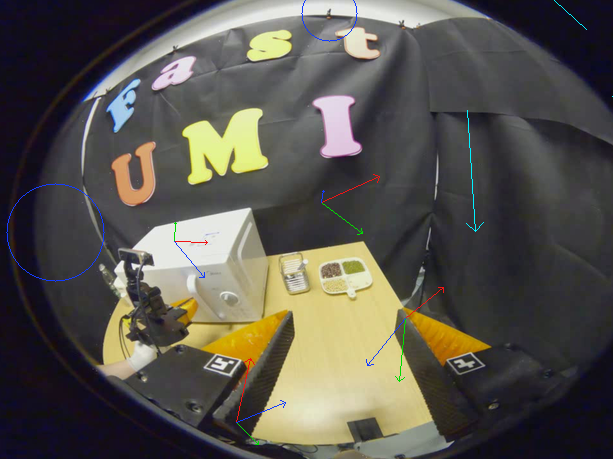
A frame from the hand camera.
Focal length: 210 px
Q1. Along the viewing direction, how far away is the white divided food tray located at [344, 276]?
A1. about 64.9 cm

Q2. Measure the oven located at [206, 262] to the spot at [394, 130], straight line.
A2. about 86.2 cm

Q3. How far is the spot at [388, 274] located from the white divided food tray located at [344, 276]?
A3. about 58.7 cm

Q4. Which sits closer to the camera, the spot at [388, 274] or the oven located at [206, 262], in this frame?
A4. the oven located at [206, 262]

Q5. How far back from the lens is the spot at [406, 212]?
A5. about 89.4 cm

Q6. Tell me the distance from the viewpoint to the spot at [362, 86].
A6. about 62.0 cm

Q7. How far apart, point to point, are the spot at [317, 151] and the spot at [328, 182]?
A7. about 15.4 cm

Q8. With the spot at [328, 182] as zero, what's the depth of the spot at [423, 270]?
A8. about 33.8 cm

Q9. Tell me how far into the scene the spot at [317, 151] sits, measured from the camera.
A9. about 76.6 cm

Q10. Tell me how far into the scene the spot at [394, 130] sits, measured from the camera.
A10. about 71.8 cm

